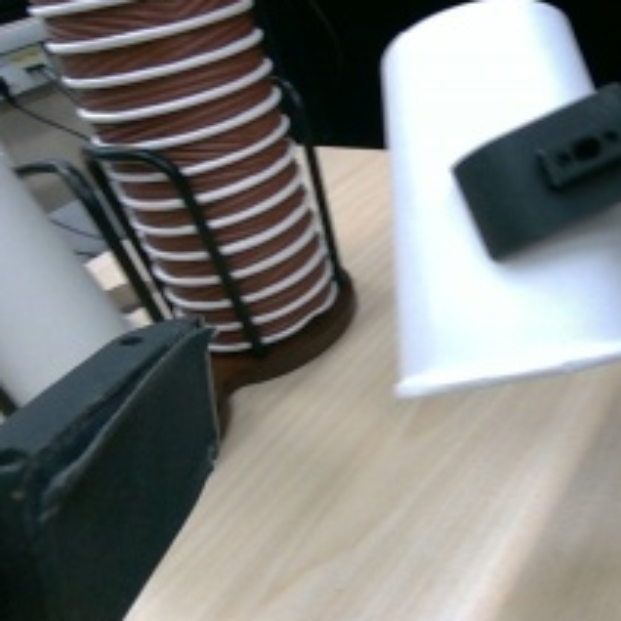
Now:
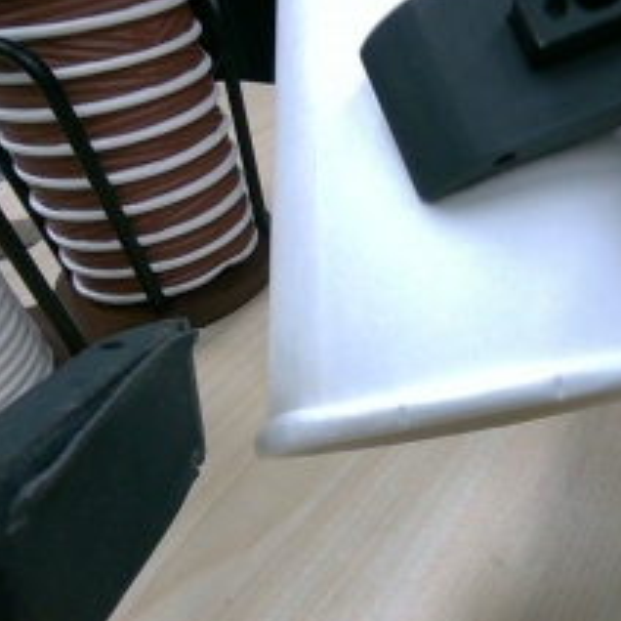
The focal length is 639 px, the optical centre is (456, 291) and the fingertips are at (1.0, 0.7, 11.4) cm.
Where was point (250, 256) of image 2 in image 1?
[331, 307]
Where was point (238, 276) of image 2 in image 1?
[322, 325]
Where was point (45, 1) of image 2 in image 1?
[175, 119]
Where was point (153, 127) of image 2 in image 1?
[253, 208]
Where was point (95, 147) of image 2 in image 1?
[210, 227]
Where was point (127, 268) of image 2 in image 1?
[234, 322]
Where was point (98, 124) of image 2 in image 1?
[213, 208]
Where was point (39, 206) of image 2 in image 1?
[162, 275]
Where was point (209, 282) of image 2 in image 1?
[299, 331]
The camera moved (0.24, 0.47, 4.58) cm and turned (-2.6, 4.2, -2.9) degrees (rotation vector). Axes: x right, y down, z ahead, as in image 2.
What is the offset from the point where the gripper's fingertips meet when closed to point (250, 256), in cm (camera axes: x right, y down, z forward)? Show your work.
In image 1: (331, 307)
Lens distortion: small
With the camera's turn undone = (331, 307) rotated by (2.6, -4.2, 2.9) degrees = (282, 270)
Disparity in x = 282 − 250 = 32 px
Pixels from centre = 282 − 456 = -174 px
Depth = (focal length × move right − pixels from centre × move ahead) / disparity = (639 × 0.24 − (-174) × 4.58) / 32 = (153.36 − (-796.92)) / 32 = 950.28 / 32 = 29.7 cm
Right of the camera = (x − centre x) × depth / focal length = (250 − 456) × 29.7 / 639 = -9.6 cm
Down from the camera = (y − centre y) × depth / focal length = (256 − 291) × 29.7 / 639 = -1.6 cm
Offset = (right, down, depth) − fingertips = (-9.6, -1.6, 29.7) − (1.0, 0.7, 11.4) = (-10.6, -2.3, 18.3) cm
Between the fingers? no
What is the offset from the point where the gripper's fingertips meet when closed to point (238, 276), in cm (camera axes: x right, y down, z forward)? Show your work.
In image 1: (322, 325)
Lens distortion: small
With the camera's turn undone = (322, 325) rotated by (2.6, -4.2, 2.9) degrees = (272, 288)
Disparity in x = 272 − 238 = 34 px
Pixels from centre = 272 − 456 = -184 px
Depth = (focal length × move right − pixels from centre × move ahead) / disparity = (639 × 0.24 − (-184) × 4.58) / 34 = (153.36 − (-842.72)) / 34 = 996.08 / 34 = 29.3 cm
Right of the camera = (x − centre x) × depth / focal length = (238 − 456) × 29.3 / 639 = -10.0 cm
Down from the camera = (y − centre y) × depth / focal length = (276 − 291) × 29.3 / 639 = -0.7 cm
Offset = (right, down, depth) − fingertips = (-10.0, -0.7, 29.3) − (1.0, 0.7, 11.4) = (-11.0, -1.4, 17.9) cm
Between the fingers? no
